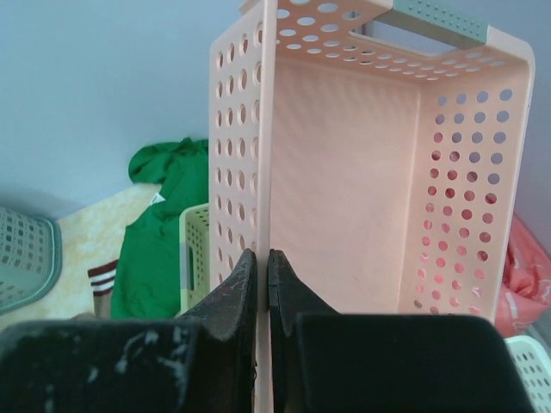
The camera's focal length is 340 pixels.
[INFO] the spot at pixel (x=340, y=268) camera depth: 25cm.
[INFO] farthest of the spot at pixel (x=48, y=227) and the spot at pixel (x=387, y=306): The spot at pixel (x=48, y=227).
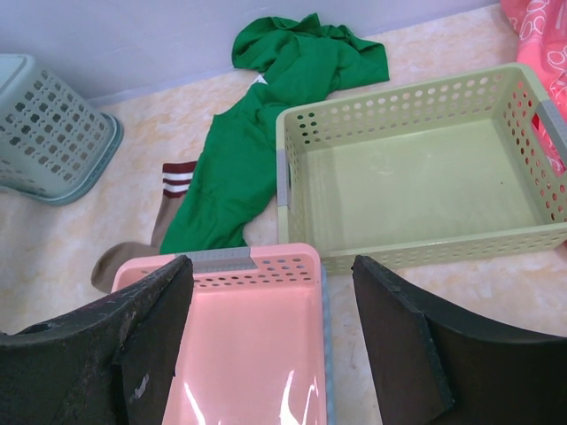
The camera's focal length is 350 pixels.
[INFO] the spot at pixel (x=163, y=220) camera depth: 51cm.
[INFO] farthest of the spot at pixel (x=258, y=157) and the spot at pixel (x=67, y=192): The spot at pixel (x=67, y=192).
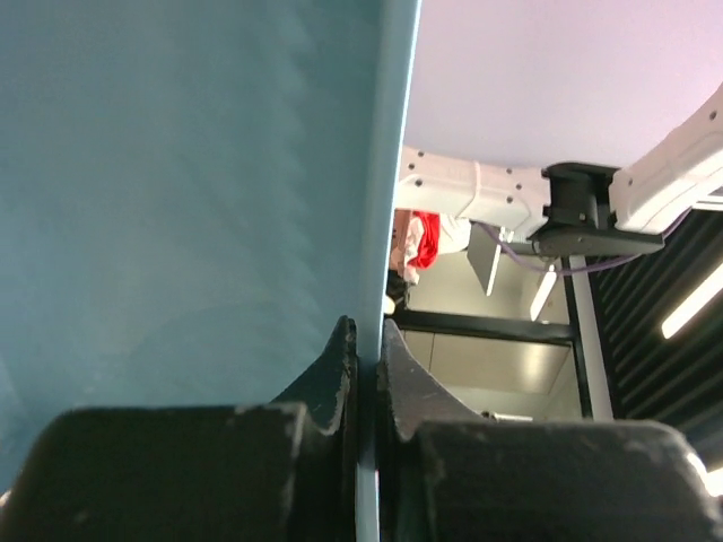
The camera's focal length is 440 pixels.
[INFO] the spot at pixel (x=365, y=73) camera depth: 15cm.
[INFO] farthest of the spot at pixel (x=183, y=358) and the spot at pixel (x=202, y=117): The spot at pixel (x=183, y=358).
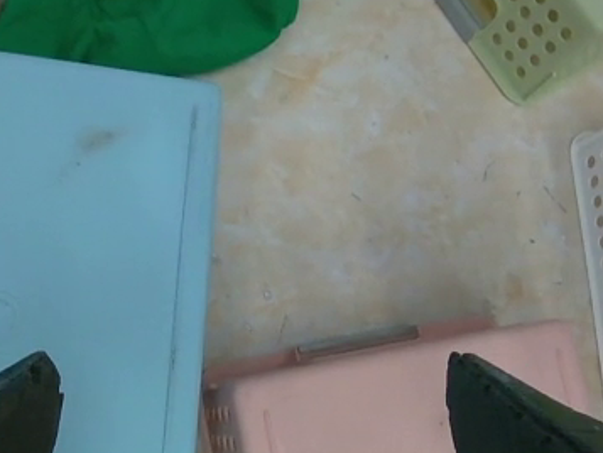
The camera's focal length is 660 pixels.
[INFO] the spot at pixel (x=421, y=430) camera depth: 32cm.
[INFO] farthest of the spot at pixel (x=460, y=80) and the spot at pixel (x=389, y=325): The spot at pixel (x=460, y=80).
